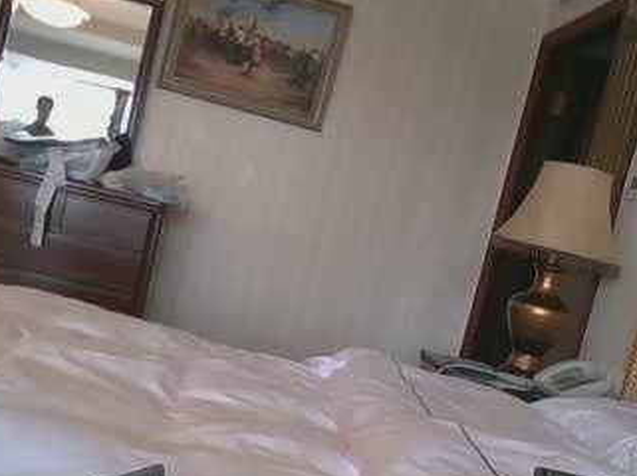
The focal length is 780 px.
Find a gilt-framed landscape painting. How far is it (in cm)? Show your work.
Position in the image: (256, 44)
Endpoints: (173, 22), (336, 67)
Apparent size = √((336 − 173)² + (67 − 22)²) = 169 px
Real size ≈ 79.7 cm
Depth = focal length × real size ÷ apparent size = 780 × 79.7 ÷ 169 = 367.8 cm
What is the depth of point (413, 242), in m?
3.925
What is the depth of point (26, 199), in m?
3.198
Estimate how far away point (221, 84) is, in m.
3.709
